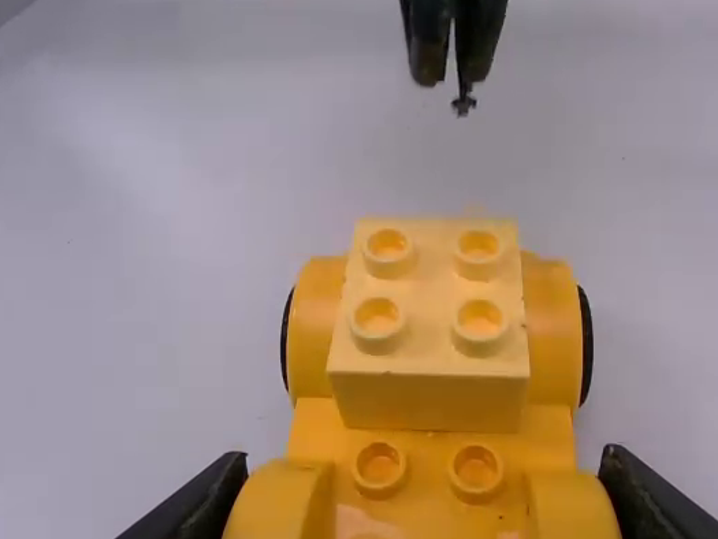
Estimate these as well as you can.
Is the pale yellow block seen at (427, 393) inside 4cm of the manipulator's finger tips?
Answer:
Yes.
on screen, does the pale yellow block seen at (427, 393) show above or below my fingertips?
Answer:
Above.
